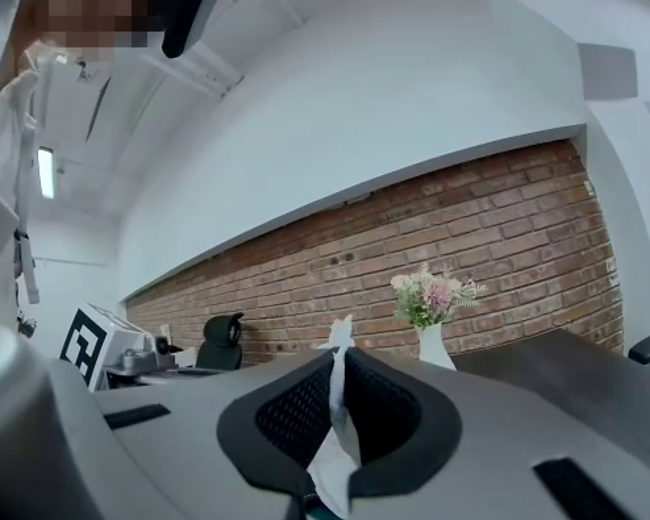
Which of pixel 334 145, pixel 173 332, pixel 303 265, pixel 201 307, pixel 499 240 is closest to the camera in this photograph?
pixel 499 240

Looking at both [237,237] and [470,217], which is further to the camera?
[237,237]

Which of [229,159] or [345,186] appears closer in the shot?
[345,186]

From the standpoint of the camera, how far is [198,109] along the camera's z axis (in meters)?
1.540

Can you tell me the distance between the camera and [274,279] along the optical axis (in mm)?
1002

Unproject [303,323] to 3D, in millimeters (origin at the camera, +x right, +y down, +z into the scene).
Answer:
(-102, 290, 900)

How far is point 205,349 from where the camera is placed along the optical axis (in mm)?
979

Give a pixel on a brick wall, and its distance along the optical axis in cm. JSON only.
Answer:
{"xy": [458, 237], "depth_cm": 61.4}

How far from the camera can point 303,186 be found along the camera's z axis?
2.604ft

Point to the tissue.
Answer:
(337, 398)

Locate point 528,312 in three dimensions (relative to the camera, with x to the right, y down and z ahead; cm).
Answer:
(68.8, 19.5, 47.0)

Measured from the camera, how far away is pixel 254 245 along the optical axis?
3.571 feet

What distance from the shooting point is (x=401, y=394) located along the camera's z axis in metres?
0.062

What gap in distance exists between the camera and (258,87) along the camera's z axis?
107.2cm

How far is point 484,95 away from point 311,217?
88.9cm

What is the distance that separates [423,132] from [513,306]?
0.695 m

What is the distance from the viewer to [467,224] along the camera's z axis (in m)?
0.599

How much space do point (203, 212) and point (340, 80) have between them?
1092mm

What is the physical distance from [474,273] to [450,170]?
1.323 ft
